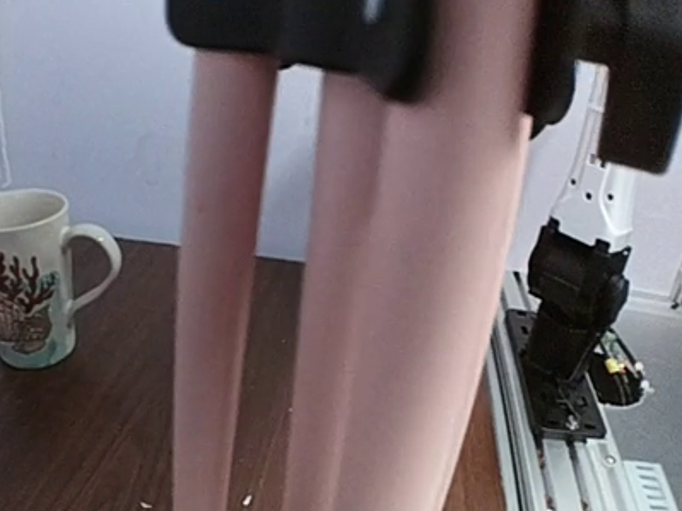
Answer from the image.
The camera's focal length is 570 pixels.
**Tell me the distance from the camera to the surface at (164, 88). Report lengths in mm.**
671 millimeters

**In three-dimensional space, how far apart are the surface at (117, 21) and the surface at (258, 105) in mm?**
667 millimeters

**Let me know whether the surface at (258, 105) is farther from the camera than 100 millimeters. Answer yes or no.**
no

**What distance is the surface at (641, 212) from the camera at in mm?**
665 millimeters

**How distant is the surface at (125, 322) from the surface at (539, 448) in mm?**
396 millimeters

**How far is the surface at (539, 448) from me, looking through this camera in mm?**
433 millimeters

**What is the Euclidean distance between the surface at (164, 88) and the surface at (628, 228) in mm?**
542 millimeters

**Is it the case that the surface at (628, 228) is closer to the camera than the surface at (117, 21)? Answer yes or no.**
yes

